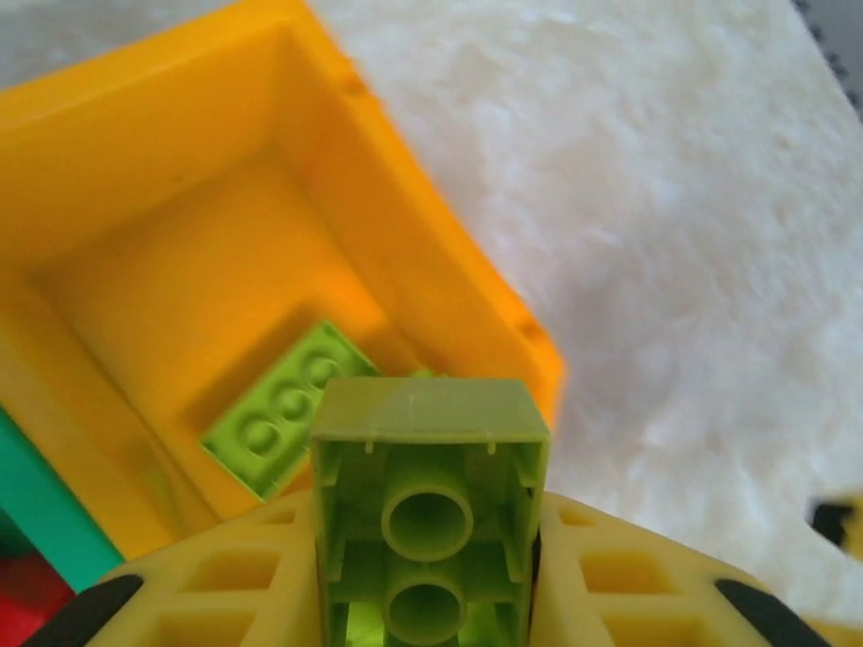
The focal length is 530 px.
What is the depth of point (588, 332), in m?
0.26
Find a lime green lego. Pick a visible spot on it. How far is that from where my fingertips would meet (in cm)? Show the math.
Where the fingertips would meet: pixel (427, 521), depth: about 9.4 cm
Lime green lego: pixel (429, 464), depth: about 7.9 cm
Ahead = object depth - fingertip depth = 7.9 - 9.4 = -1.5 cm
Right of the fingertips: about 0.0 cm
Down from the fingertips: about -1.4 cm
Total distance = sqrt(ahead^2 + right^2 + down^2) = sqrt((-1.5)^2 + 0.0^2 + (-1.4)^2) = 2.1 cm
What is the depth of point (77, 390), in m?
0.13
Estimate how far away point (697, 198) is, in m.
0.30
